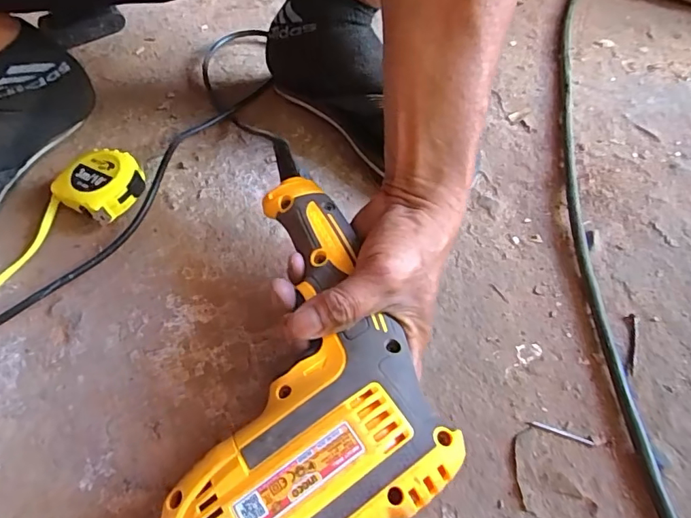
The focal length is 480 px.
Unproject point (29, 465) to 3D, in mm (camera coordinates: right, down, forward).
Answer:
(-198, 129, 289)

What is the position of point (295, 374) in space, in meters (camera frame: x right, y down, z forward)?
(-0.028, 0.063, 0.258)

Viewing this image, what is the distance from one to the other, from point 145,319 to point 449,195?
23.2 centimetres

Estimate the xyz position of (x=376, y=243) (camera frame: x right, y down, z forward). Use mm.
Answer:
(17, -9, 270)

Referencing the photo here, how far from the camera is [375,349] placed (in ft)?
0.84

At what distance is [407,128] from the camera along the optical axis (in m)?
0.29

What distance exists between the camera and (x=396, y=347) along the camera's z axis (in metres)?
0.26

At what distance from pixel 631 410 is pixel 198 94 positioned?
0.48 meters

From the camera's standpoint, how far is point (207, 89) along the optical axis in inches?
20.12

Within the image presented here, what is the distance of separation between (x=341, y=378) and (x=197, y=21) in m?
0.54

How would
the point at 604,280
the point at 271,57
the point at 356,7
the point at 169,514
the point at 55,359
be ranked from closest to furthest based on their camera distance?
the point at 169,514
the point at 55,359
the point at 604,280
the point at 356,7
the point at 271,57

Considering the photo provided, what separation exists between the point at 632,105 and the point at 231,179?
391mm

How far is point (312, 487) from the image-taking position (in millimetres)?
214

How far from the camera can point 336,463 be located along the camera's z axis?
0.717 ft

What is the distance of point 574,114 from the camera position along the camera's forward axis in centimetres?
46.6

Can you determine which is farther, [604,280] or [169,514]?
[604,280]

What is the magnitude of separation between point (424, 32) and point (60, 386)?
0.33 m

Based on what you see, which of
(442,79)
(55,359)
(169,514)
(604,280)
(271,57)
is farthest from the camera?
(271,57)

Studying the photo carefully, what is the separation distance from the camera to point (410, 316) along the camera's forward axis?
0.907 ft

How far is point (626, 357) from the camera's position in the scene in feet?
1.07

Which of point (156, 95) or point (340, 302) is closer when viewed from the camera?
point (340, 302)

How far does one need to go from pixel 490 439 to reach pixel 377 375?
0.339 ft

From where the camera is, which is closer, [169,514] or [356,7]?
[169,514]
